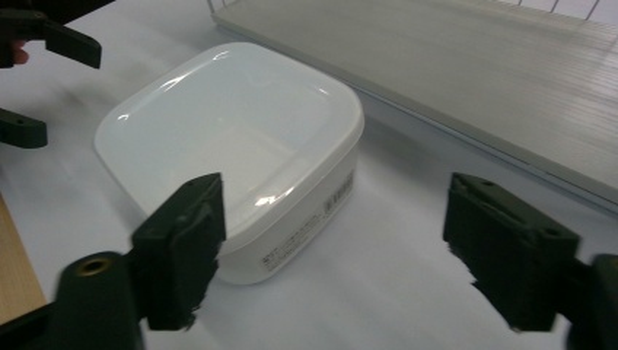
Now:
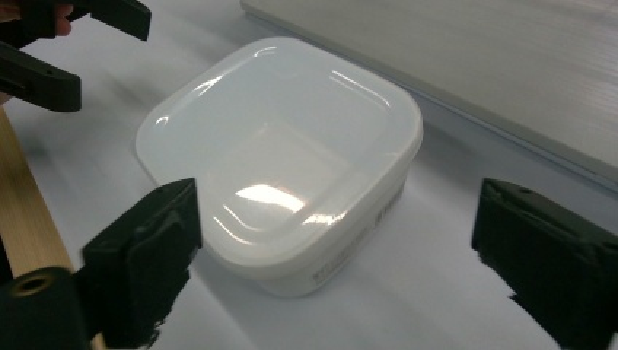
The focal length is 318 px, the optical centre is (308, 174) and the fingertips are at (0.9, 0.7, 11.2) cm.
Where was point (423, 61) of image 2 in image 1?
[376, 66]
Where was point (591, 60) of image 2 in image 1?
[525, 65]
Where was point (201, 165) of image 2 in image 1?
[165, 164]
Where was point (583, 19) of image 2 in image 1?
[519, 30]
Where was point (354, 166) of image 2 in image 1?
[298, 154]
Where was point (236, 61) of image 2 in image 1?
[197, 64]
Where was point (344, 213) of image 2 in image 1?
[285, 194]
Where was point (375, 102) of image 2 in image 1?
[319, 97]
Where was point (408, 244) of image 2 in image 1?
[361, 233]
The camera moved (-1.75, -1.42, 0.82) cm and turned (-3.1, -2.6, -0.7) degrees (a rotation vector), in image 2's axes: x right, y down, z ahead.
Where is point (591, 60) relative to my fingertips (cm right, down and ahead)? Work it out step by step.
Same point in image 1: (525, 65)
Lens distortion: small
With the camera's turn undone = (525, 65) rotated by (3.1, 2.6, 0.7) degrees = (553, 44)
Shift in x = 553 - 591 = -38 px
Pixels from centre = 553 - 308 = 245 px
Depth = (focal length · move right - pixels from centre · move ahead) / shift = (318 · (-1.75) - 245 · 0.82) / (-38) = (-556.5 - 200.9) / (-38) = -757.4 / (-38) = 19.9 cm
Right of the camera ≈ 17.9 cm
Down from the camera ≈ -7.2 cm
Offset = (right, down, depth) - fingertips = (17.9, -7.2, 19.9) - (0.9, 0.7, 11.2) = (17.0, -7.9, 8.7) cm
Between the fingers? no
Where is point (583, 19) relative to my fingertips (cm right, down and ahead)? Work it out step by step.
Same point in image 1: (519, 30)
Lens distortion: small
With the camera's turn undone = (519, 30) rotated by (3.1, 2.6, 0.7) degrees = (549, 6)
Shift in x = 549 - 583 = -34 px
Pixels from centre = 549 - 308 = 241 px
Depth = (focal length · move right - pixels from centre · move ahead) / shift = (318 · (-1.75) - 241 · 0.82) / (-34) = (-556.5 - 197.62) / (-34) = -754.12 / (-34) = 22.2 cm
Right of the camera ≈ 19.4 cm
Down from the camera ≈ -10.9 cm
Offset = (right, down, depth) - fingertips = (19.4, -10.9, 22.2) - (0.9, 0.7, 11.2) = (18.5, -11.6, 11.0) cm
Between the fingers? no
